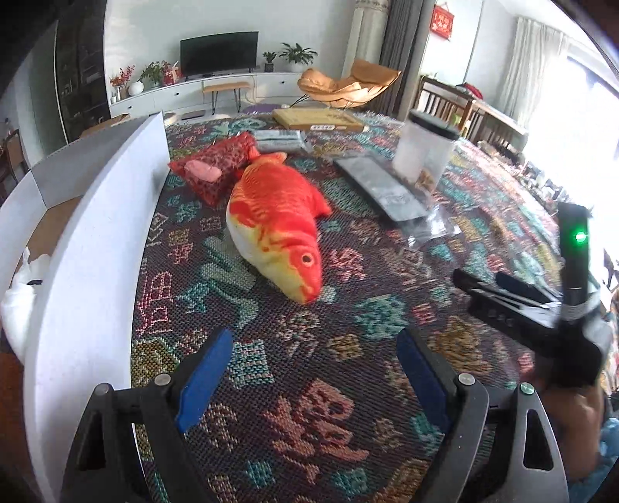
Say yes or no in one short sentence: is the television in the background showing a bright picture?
No, the television screen is dark.
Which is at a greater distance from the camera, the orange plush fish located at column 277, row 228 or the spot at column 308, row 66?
The spot at column 308, row 66.
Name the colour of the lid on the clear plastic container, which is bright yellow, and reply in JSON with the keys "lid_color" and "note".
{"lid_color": "black", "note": "The lid on the clear container is dark, not bright yellow."}
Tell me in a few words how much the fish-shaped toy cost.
Can't tell from the photo.
